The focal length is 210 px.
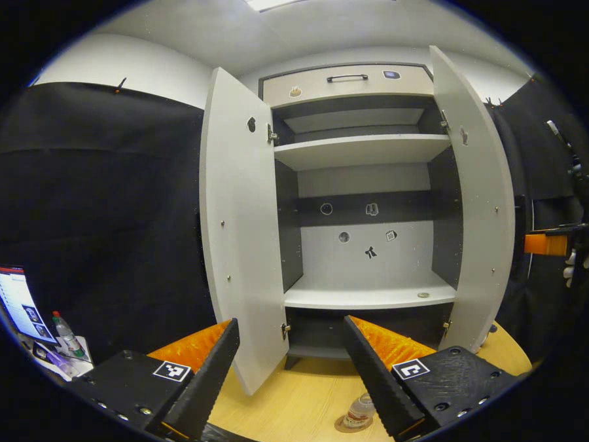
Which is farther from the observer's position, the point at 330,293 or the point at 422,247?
the point at 422,247

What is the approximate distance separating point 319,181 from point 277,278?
42.5cm

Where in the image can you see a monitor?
(17,302)

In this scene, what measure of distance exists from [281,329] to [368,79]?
772 mm

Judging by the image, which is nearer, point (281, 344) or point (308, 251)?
point (281, 344)

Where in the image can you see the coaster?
(343, 428)

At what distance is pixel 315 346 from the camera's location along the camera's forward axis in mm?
519

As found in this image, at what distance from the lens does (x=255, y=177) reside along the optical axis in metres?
0.41

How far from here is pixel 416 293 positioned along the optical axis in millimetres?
456

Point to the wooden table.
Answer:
[291, 409]

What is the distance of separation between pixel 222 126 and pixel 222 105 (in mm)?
50

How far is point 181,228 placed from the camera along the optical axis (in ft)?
2.91

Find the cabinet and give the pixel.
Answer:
(363, 205)

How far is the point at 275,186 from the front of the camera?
50.0 cm

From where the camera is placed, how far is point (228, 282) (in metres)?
0.30

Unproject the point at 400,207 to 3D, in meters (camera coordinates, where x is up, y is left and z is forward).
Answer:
(0.053, -0.361, 0.650)

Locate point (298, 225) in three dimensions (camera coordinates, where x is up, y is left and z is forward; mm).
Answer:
(-18, -13, 727)

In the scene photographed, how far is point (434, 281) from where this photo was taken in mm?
505

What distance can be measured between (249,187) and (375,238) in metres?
0.49

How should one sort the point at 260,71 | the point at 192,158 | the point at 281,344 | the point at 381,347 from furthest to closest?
the point at 260,71 > the point at 192,158 > the point at 281,344 > the point at 381,347

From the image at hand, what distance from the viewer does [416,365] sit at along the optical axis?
0.201 ft
